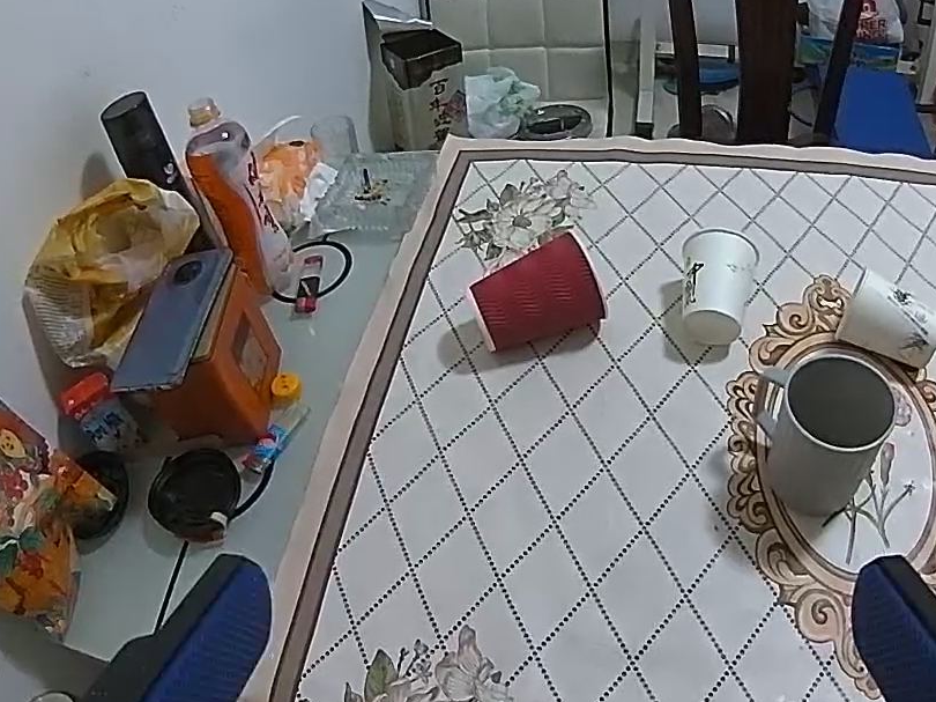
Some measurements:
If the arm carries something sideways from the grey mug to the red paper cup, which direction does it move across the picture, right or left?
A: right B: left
B: left
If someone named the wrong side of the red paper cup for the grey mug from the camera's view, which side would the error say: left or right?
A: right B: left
B: left
